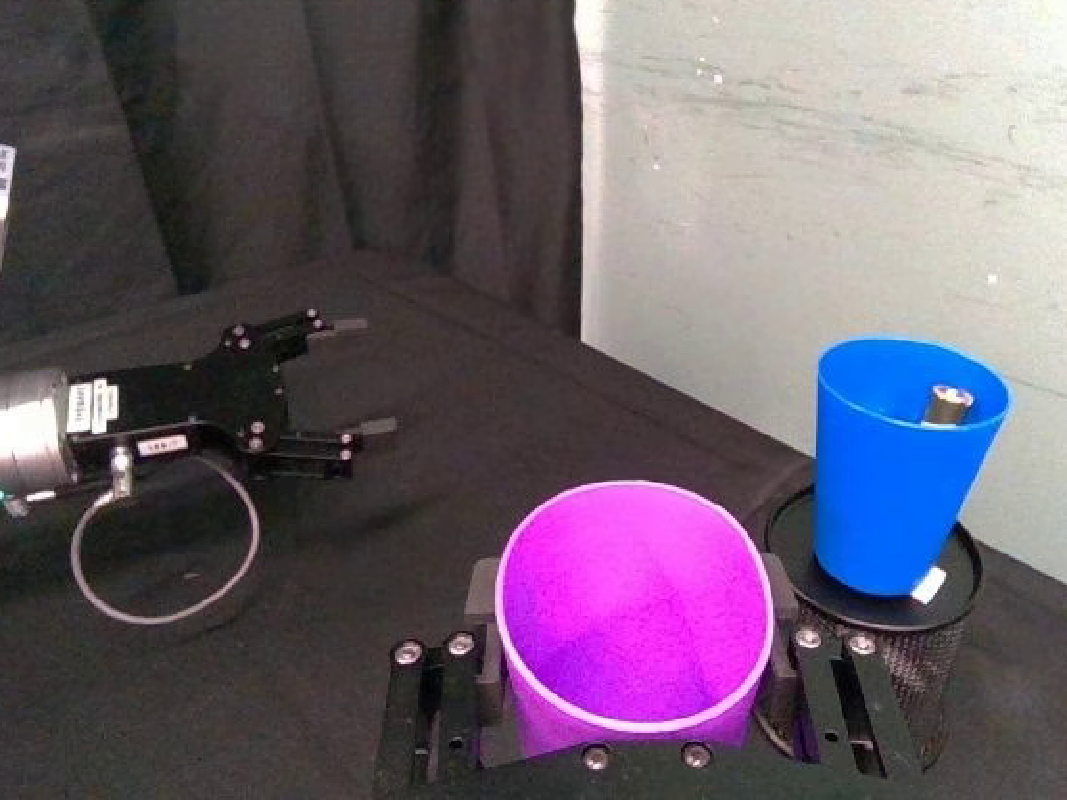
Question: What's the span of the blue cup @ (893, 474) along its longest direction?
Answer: I'd guess 0.094 m.

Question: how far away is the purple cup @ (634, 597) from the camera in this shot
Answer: 0.171 m, roughly.

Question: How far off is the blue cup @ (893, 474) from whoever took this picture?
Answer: Its depth is about 0.248 m.

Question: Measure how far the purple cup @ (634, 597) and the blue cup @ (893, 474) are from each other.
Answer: Looks like 0.121 m.

